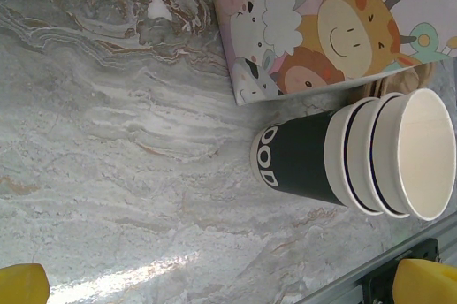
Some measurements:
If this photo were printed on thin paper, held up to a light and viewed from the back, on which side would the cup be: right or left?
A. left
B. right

A

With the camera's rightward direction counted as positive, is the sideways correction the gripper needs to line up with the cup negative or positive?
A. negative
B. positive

B

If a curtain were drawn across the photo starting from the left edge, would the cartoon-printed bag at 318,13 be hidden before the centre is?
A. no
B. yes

A

